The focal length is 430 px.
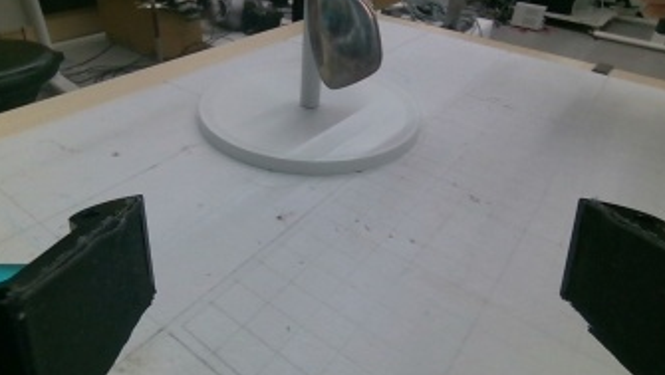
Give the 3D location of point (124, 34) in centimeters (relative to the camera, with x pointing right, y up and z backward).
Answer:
(-109.5, 80.2, -220.9)

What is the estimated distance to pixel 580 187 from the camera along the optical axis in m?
0.35

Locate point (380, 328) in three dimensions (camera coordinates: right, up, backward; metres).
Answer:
(0.025, -0.075, -0.228)

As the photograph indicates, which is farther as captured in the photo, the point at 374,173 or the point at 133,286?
the point at 374,173

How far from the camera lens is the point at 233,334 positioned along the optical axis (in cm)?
21.8

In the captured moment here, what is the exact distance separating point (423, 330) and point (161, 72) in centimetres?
41.3

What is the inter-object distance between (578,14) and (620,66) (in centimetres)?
95.9

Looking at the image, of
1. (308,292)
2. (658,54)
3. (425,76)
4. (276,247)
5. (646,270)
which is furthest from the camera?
(658,54)

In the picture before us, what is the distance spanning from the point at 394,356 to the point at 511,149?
0.827ft

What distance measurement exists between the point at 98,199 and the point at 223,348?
0.514 feet

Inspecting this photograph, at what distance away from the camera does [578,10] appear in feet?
11.39

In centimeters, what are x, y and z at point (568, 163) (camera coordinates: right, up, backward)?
(20.5, 2.1, -38.2)

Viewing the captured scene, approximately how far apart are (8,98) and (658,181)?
3.963ft

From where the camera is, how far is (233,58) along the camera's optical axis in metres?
0.54

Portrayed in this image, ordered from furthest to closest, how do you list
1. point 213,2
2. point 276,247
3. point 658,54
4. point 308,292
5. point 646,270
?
1. point 658,54
2. point 213,2
3. point 276,247
4. point 308,292
5. point 646,270

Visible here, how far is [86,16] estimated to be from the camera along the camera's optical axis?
227.4cm

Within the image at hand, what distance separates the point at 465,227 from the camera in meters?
0.30

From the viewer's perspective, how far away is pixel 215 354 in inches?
8.20

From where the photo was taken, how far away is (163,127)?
0.38 metres

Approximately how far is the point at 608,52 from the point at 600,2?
3.351 ft

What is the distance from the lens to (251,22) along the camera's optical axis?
97.05 inches

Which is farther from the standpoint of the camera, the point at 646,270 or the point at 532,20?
the point at 532,20

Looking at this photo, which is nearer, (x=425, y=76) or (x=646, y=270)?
(x=646, y=270)
